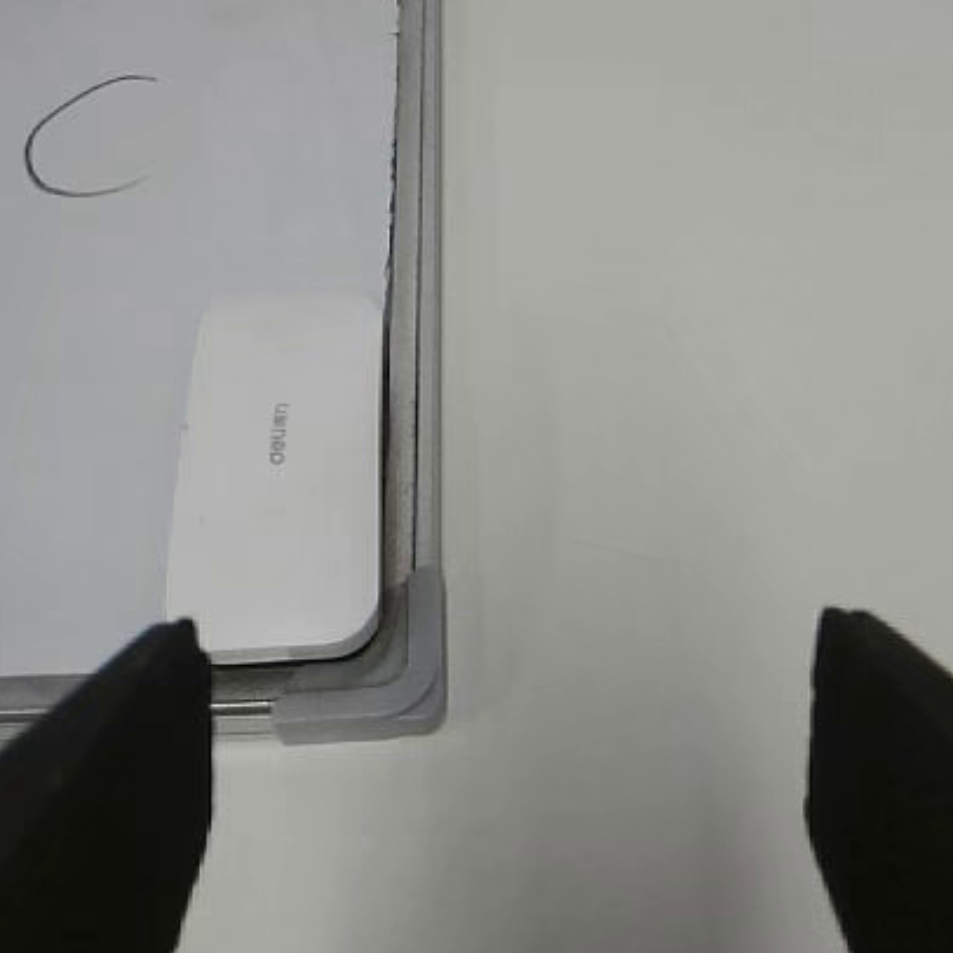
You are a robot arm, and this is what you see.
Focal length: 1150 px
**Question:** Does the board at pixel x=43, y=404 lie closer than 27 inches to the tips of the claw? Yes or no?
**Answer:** Yes.

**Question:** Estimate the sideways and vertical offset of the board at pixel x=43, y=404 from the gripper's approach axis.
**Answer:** Left 6.1 inches / down 3.0 inches.

